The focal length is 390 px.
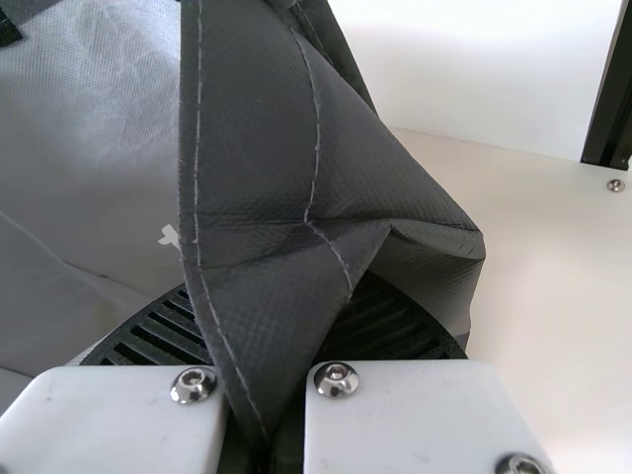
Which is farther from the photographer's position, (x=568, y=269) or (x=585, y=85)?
(x=568, y=269)

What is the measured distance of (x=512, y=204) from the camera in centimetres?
40.6

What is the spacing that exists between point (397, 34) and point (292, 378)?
37.7 cm

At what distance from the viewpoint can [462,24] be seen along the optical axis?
0.32 metres

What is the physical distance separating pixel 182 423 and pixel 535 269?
0.39 metres

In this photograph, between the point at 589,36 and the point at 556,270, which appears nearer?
the point at 589,36

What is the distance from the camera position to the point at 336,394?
0.211 feet

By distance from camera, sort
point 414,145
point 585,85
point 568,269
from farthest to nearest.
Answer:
point 414,145 > point 568,269 > point 585,85

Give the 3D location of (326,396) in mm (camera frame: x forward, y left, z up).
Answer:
(64, -2, -27)

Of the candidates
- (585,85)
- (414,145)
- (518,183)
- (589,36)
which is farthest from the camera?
(414,145)

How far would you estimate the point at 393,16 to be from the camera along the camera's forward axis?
1.153 ft

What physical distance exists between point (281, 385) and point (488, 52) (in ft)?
1.19

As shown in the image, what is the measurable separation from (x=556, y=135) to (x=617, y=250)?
0.12 m

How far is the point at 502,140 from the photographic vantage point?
0.43 meters

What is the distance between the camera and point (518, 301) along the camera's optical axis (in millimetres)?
365

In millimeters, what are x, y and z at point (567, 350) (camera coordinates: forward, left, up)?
(333, -217, -99)

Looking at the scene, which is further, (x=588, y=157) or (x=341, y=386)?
(x=588, y=157)

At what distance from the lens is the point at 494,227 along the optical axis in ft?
1.32

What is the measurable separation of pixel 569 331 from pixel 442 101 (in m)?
0.26

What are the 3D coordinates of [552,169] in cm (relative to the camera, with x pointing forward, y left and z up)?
(40.5, -24.8, 7.1)

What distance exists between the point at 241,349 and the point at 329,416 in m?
0.02

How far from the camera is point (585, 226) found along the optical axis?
1.210 ft

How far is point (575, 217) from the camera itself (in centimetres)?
37.6
